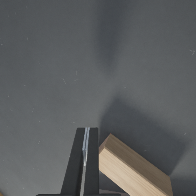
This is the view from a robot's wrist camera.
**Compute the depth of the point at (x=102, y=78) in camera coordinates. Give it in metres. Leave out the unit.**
0.120

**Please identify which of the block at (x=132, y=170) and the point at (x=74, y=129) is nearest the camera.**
block at (x=132, y=170)

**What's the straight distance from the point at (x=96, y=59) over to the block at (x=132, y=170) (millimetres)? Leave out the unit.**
119

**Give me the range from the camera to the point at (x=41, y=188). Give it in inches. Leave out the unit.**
11.1

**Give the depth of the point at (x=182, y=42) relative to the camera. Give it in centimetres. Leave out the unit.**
8.5

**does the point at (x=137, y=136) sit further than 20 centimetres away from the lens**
no

